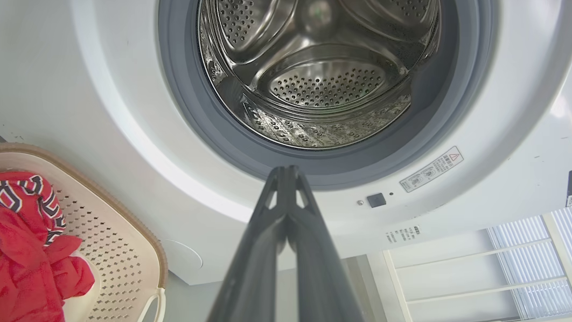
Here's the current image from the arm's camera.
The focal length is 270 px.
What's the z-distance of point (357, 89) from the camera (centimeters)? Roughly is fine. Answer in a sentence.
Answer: The depth of point (357, 89) is 75 cm.
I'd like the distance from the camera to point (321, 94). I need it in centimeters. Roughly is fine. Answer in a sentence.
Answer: The camera sees point (321, 94) at a depth of 77 cm.
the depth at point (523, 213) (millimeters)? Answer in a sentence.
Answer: The distance from the camera to point (523, 213) is 336 mm.
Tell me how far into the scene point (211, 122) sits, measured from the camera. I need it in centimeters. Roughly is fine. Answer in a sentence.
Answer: The estimated depth of point (211, 122) from the camera is 35 cm.
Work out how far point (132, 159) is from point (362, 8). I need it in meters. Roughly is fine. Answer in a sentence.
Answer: The distance of point (132, 159) from point (362, 8) is about 0.58 m.
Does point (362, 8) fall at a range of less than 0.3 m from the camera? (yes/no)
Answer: no
